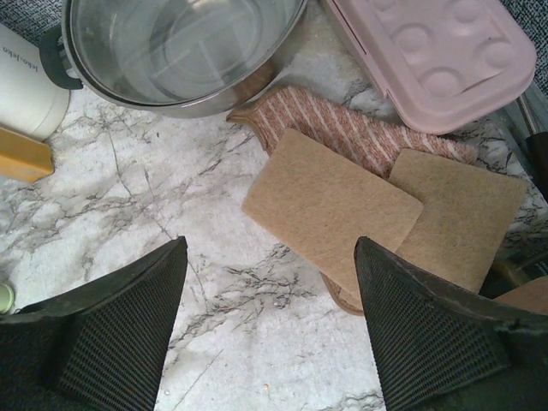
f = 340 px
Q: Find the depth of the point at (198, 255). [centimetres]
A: 35.8
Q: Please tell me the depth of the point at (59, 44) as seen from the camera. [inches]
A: 13.8
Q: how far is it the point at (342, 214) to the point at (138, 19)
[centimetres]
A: 34.5
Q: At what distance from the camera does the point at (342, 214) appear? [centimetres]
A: 30.4
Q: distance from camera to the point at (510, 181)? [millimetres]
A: 249
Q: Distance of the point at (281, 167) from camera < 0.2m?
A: Nope.
